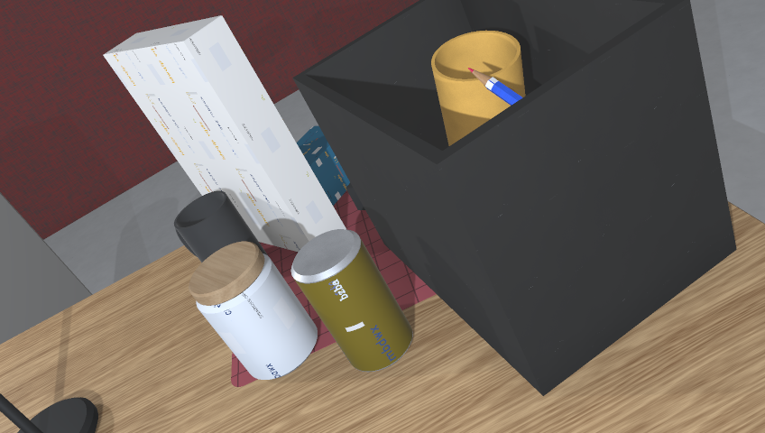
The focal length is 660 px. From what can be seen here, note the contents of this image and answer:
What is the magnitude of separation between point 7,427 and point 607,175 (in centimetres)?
74.6

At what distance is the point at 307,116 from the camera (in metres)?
3.726

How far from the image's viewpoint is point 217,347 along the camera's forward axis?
73.4 centimetres

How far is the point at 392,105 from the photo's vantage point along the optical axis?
2.251 ft

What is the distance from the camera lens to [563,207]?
1.448 feet

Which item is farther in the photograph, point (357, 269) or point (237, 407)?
point (237, 407)

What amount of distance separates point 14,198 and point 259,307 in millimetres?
3815

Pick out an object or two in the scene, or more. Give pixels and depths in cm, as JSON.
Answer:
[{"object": "can", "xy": [353, 299], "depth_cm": 55.0}]

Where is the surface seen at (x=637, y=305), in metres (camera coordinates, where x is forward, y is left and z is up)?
(0.507, -0.196, -0.068)

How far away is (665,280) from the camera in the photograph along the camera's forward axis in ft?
1.674

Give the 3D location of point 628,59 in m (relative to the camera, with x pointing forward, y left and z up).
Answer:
(0.420, -0.156, 0.100)

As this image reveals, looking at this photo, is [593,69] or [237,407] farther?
[237,407]

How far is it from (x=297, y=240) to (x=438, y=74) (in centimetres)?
32.0

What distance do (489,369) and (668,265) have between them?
16.2cm

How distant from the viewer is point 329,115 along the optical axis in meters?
0.588

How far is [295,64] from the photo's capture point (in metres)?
4.098

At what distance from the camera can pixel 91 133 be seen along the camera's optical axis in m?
3.839

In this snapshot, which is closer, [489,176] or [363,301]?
[489,176]
